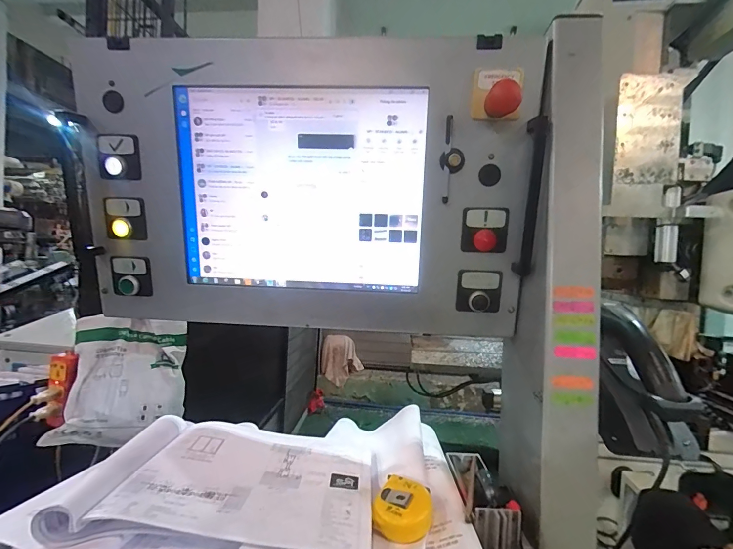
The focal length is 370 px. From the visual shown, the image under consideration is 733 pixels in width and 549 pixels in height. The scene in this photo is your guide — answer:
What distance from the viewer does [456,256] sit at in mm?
515

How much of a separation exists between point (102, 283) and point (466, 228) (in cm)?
55.7

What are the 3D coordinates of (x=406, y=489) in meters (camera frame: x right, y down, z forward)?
(0.049, 0.260, 0.451)

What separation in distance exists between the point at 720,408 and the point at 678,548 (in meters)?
0.764

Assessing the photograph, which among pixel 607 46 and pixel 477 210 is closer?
pixel 477 210

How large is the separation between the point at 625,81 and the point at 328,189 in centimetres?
119.5

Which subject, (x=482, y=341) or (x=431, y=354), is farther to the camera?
(x=482, y=341)

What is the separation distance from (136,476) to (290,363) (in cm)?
247.6

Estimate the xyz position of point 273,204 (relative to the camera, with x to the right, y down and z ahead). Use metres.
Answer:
(-0.134, -0.101, 0.536)

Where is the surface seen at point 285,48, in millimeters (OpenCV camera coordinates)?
(-107, -299, 491)

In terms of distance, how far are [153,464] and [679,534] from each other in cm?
134.6

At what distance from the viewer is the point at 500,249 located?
0.500 metres

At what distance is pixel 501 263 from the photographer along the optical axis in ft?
1.666

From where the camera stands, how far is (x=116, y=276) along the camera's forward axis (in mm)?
569

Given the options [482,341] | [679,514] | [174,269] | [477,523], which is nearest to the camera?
[477,523]

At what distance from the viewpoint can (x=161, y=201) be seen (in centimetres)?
56.1

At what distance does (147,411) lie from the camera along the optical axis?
74.8 centimetres

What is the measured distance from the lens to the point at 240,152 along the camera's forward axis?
0.529 meters

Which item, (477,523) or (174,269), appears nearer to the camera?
(477,523)

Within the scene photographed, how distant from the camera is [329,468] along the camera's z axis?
0.501 m

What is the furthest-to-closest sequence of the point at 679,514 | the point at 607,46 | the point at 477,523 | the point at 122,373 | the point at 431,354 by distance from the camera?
the point at 431,354 > the point at 607,46 > the point at 679,514 > the point at 122,373 > the point at 477,523

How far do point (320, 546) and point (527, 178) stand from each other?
1.555ft

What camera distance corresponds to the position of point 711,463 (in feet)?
4.520
